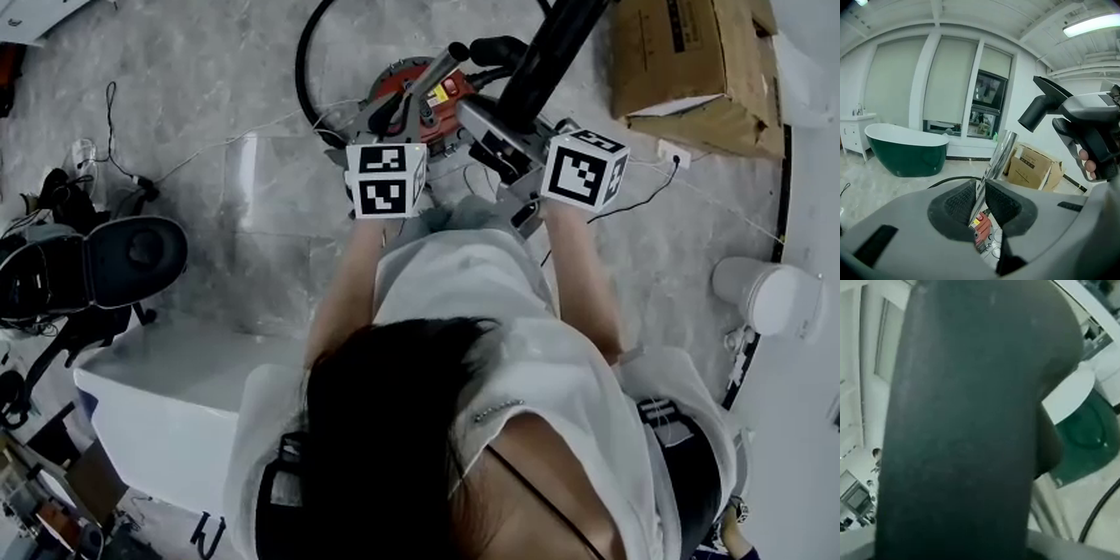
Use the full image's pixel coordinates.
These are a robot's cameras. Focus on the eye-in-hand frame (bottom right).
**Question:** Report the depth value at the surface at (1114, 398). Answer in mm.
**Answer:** 1334 millimetres.

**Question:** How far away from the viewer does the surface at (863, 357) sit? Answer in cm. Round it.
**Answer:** 245 centimetres.

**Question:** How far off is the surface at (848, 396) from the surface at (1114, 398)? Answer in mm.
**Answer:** 4011 millimetres.

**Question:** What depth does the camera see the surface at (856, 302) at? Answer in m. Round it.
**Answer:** 1.58 metres.

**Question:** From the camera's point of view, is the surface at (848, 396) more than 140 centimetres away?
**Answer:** Yes.

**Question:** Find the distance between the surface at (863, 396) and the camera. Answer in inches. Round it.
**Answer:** 129 inches.

